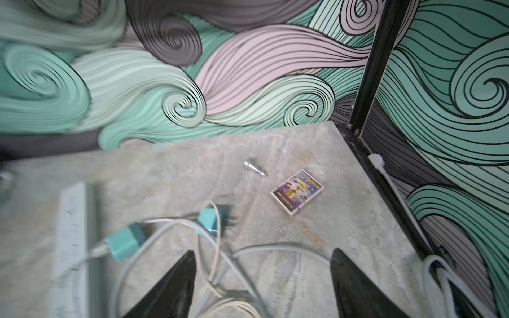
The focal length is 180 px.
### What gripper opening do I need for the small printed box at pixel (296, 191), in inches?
2 in

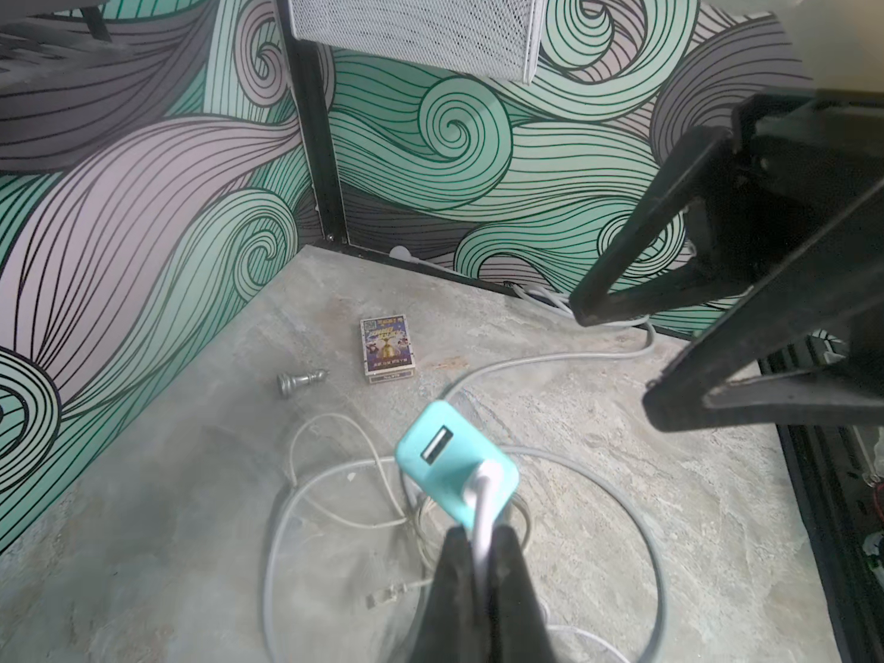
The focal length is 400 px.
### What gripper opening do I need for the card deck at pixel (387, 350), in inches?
2 in

